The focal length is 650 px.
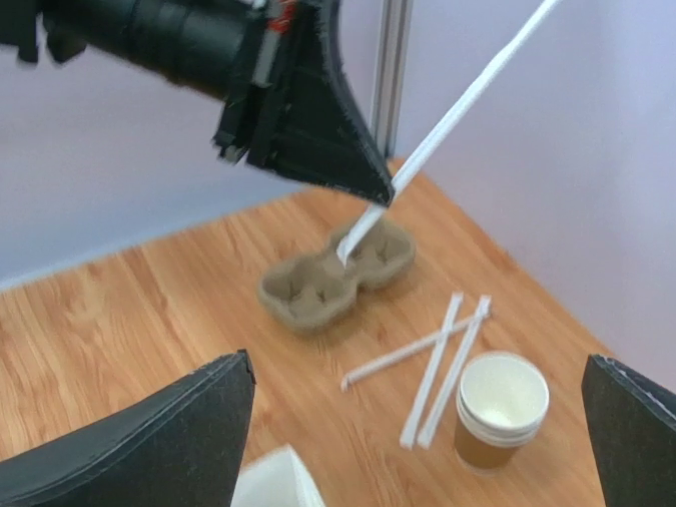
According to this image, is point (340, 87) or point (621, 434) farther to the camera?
point (340, 87)

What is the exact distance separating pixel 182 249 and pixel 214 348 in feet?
0.578

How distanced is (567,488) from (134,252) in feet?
2.010

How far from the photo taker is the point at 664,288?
683 millimetres

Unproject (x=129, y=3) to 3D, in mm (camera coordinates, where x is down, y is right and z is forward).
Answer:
(-121, -100, 337)

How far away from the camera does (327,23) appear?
33.5 cm

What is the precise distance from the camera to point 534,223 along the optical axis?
0.842 metres

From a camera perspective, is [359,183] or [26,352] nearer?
[359,183]

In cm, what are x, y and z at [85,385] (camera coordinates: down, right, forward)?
(14.6, -27.3, 73.8)

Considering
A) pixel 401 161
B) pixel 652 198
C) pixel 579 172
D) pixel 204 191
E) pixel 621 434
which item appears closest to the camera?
pixel 621 434

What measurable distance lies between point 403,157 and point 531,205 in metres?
0.293

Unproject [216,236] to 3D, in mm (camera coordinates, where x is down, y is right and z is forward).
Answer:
(-21, -162, 915)

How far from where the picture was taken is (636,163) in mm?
668

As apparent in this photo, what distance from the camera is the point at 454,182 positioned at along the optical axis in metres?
0.974

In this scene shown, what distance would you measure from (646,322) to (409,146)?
479mm

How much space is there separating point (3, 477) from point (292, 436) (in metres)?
0.639

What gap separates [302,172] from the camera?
37.2cm

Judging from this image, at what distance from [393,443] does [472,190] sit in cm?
41.0

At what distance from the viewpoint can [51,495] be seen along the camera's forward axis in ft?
0.244

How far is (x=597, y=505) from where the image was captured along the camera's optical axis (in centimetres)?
64.2

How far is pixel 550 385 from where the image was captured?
2.468 ft

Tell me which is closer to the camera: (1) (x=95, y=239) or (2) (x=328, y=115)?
(2) (x=328, y=115)

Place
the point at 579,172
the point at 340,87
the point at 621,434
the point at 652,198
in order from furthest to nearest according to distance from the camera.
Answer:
the point at 579,172 → the point at 652,198 → the point at 340,87 → the point at 621,434
